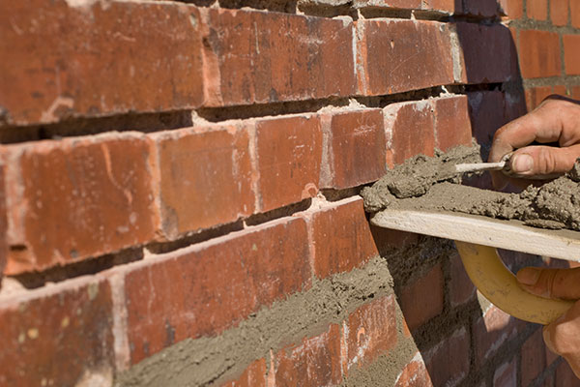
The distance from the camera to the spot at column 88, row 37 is 65.2cm.
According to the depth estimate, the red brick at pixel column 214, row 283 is 74.2cm from the camera.
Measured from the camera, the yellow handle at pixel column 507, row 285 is 94.4cm away.
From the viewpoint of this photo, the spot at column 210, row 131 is 73.7cm away.
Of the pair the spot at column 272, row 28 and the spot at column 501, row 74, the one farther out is the spot at column 501, row 74.
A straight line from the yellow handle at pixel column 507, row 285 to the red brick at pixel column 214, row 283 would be 34.2cm long.
